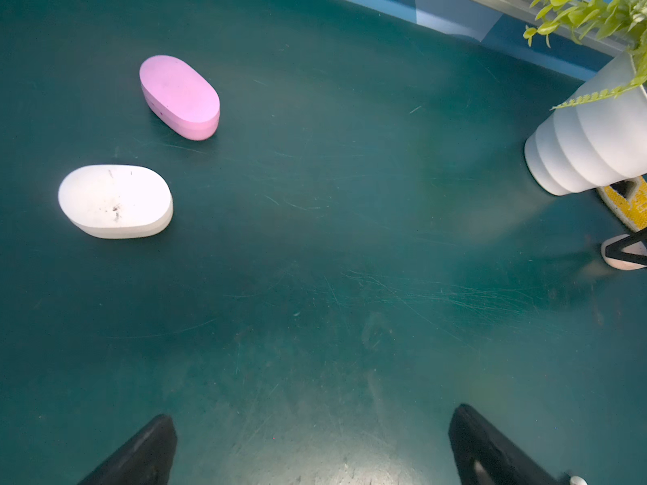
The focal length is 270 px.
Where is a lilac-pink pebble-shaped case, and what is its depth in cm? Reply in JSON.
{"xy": [178, 95], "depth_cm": 19.9}
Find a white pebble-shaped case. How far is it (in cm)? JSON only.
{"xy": [116, 201], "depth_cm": 16.9}
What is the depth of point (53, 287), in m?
0.170
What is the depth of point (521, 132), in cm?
39.0
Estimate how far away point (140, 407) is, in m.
0.170
